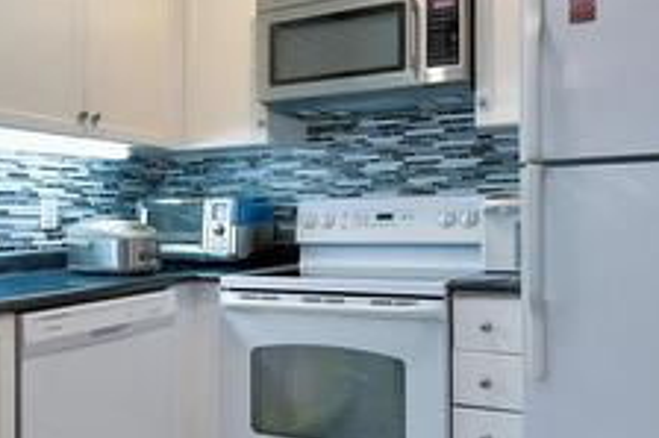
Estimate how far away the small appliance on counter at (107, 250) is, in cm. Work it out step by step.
Edges: (66, 246), (160, 246)
Physical size: about 31.5 cm
Size in pixels = 160 - 66 = 94 px
Focal length: about 670 px
Depth = focal length * physical size / size in pixels = 670 * 31.5 / 94 = 224.5 cm
